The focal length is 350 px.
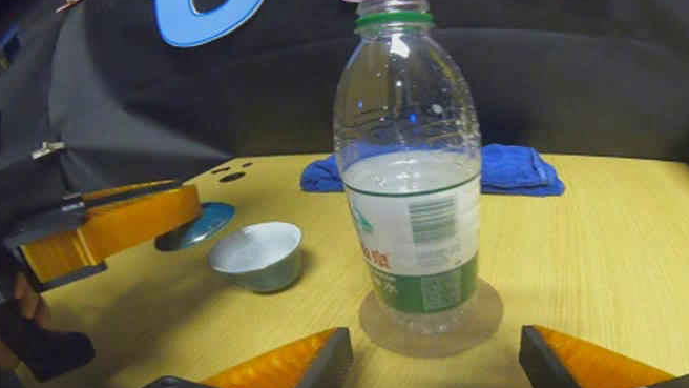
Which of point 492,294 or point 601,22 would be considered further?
point 601,22

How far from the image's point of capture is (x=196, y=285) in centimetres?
31.5

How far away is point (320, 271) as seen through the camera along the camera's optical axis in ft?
0.992

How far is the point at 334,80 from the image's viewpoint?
58.1cm

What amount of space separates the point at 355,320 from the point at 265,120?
496 mm

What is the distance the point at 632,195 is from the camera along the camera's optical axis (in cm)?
30.7

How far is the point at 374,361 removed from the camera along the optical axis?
193 mm

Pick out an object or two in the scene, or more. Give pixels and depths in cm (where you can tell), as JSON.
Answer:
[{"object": "water bottle", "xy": [409, 175]}, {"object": "teacup", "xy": [257, 254], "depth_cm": 30.3}]

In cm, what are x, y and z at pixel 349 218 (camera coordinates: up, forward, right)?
(-3.3, 39.9, 0.5)

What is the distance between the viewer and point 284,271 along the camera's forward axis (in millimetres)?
272

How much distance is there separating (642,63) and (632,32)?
60mm

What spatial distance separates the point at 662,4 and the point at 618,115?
9.31 inches

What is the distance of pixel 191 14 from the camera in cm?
48.9

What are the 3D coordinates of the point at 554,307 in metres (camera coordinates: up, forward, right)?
(-0.095, 0.194, 0.149)

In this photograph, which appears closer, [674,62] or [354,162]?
[354,162]

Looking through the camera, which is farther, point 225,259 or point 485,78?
point 485,78

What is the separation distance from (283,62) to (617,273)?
0.607 meters

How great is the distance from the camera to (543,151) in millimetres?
484
